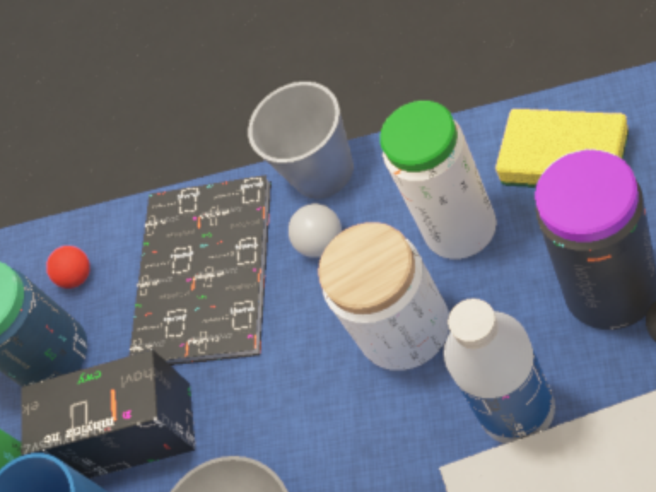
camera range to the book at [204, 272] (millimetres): 1024
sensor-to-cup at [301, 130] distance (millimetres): 1045
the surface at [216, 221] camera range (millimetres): 1048
